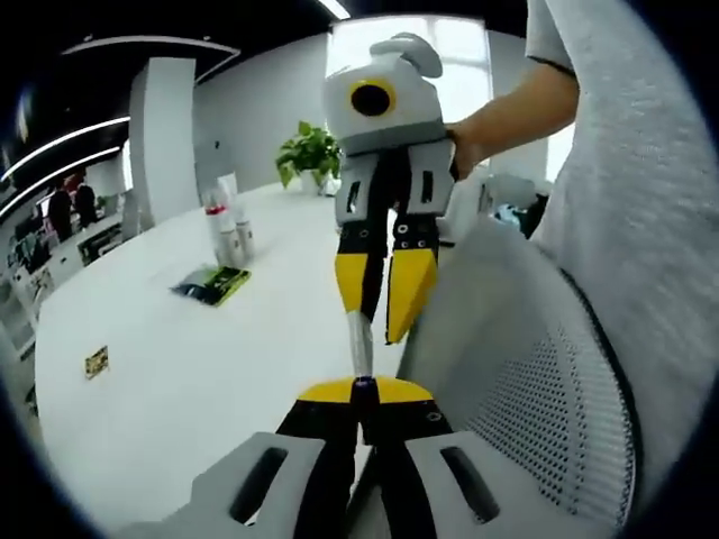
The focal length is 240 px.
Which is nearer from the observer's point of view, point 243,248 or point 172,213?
point 243,248

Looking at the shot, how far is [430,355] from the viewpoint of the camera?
0.258 meters

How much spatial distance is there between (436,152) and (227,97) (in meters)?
3.720

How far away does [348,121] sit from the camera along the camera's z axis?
5.15 inches

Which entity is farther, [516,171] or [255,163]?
[255,163]

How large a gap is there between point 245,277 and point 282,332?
0.174 meters

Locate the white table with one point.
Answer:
(169, 371)

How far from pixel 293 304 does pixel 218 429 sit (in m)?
0.216

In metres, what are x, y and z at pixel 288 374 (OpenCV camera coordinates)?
(-0.082, 0.114, 0.233)

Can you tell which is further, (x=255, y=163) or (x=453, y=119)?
(x=255, y=163)

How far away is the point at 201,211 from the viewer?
94.7cm

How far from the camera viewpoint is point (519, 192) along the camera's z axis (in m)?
1.539

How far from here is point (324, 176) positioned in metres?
1.054

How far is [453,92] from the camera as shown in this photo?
176.7 cm

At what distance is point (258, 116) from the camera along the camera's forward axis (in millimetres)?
2339

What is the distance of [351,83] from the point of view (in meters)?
0.106

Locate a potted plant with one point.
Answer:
(309, 152)

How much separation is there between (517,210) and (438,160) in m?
1.531

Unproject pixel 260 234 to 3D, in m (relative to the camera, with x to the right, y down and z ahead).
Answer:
(-0.289, -0.100, 0.617)
